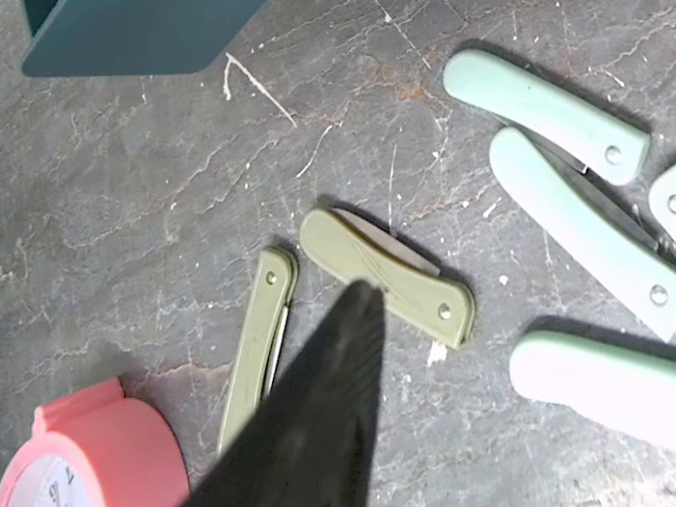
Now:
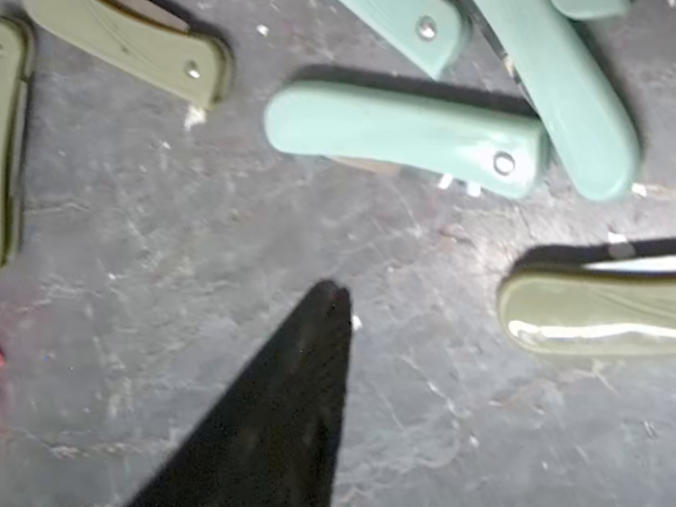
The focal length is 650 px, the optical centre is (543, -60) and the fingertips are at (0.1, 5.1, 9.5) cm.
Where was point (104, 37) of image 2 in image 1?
[367, 274]
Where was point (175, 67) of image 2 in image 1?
[430, 309]
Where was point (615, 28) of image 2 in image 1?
out of view
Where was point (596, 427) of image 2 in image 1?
out of view
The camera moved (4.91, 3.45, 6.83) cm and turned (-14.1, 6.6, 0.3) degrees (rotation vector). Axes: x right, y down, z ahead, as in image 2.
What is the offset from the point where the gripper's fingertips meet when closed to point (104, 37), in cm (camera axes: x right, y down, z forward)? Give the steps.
Same point in image 1: (367, 274)
Lens distortion: small
Corrected for the turn = (367, 274) rotated by (14.1, -6.6, -0.3) degrees = (305, 100)
Disparity in x = 305 − 104 = 201 px
Pixels from centre = 305 − 543 = -238 px
Depth = (focal length × move right − pixels from centre × move ahead) ÷ disparity = (650 × 4.91 − (-238) × 6.83) ÷ 201 = (3191.5 − (-1625.54)) ÷ 201 = 4817.04 ÷ 201 = 24.0 cm
Right of the camera ≈ -16.2 cm
Down from the camera ≈ 3.3 cm
From the fingertips = (right, down, depth) − fingertips = (-16.2, 3.3, 24.0) − (0.1, 5.1, 9.5) = (-16.3, -1.8, 14.5) cm
Would closing now pinch that exact spot? no
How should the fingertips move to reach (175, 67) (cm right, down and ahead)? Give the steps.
Same point in image 1: (430, 309)
Lens distortion: small
Corrected for the turn = (430, 309) rotated by (14.1, -6.6, -0.3) degrees = (367, 127)
Disparity in x = 367 − 175 = 192 px
Pixels from centre = 367 − 543 = -176 px
Depth = (focal length × move right − pixels from centre × move ahead) ÷ disparity = (650 × 4.91 − (-176) × 6.83) ÷ 192 = (3191.5 − (-1202.08)) ÷ 192 = 4393.58 ÷ 192 = 22.9 cm
Right of the camera ≈ -12.9 cm
Down from the camera ≈ 4.2 cm
From the fingertips = (right, down, depth) − fingertips = (-12.9, 4.2, 22.9) − (0.1, 5.1, 9.5) = (-13.0, -0.9, 13.4) cm
Would closing now pinch that exact spot? no
